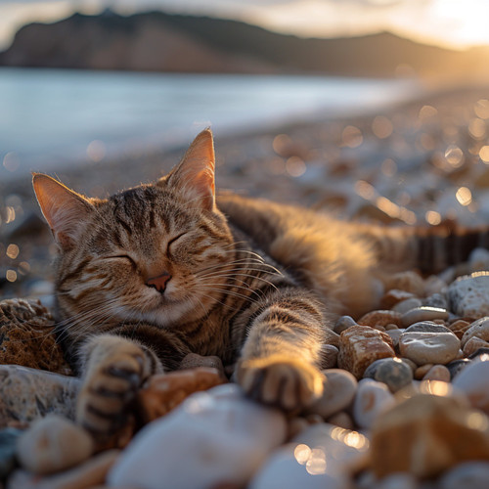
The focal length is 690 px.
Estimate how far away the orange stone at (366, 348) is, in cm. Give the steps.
Opposite edges: (337, 355), (395, 355)
Physical size ≈ 3.3 cm
Apparent size = 395 − 337 = 58 px
Distance = focal length × physical size ÷ apparent size = 690 × 3.3 ÷ 58 = 39.3 cm
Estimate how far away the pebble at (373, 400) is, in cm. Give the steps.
Opposite edges: (387, 387), (354, 422)
Physical size ≈ 2.3 cm
Apparent size = √((387 − 354)² + (422 − 387)²) = 48 px
Distance = focal length × physical size ÷ apparent size = 690 × 2.3 ÷ 48 = 33.1 cm
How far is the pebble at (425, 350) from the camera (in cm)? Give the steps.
Opposite edges: (398, 347), (460, 349)
Physical size ≈ 3.4 cm
Apparent size = √((460 − 398)² + (349 − 347)²) = 62 px
Distance = focal length × physical size ÷ apparent size = 690 × 3.4 ÷ 62 = 37.8 cm
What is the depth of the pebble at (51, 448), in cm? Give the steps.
Opposite edges: (17, 444), (93, 444)
Physical size ≈ 3.4 cm
Apparent size = 93 − 17 = 76 px
Distance = focal length × physical size ÷ apparent size = 690 × 3.4 ÷ 76 = 30.9 cm
